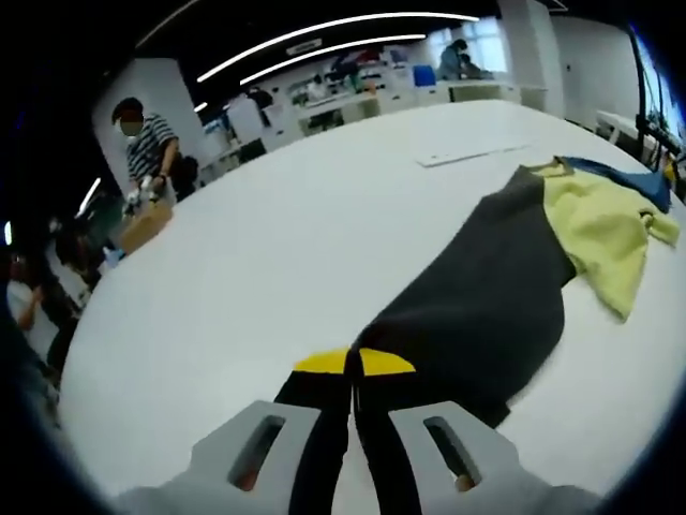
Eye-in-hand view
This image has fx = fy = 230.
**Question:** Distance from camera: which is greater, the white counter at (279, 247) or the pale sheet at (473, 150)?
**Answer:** the pale sheet

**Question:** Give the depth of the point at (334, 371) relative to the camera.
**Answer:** 84 millimetres

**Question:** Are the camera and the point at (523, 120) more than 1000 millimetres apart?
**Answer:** no

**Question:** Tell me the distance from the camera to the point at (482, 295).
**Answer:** 156 millimetres

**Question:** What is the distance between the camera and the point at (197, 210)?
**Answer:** 652 millimetres

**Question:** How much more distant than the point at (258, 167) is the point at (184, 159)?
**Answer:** 259 millimetres

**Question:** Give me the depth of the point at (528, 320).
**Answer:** 125 millimetres

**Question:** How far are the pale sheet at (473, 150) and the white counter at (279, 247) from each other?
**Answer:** 394 millimetres

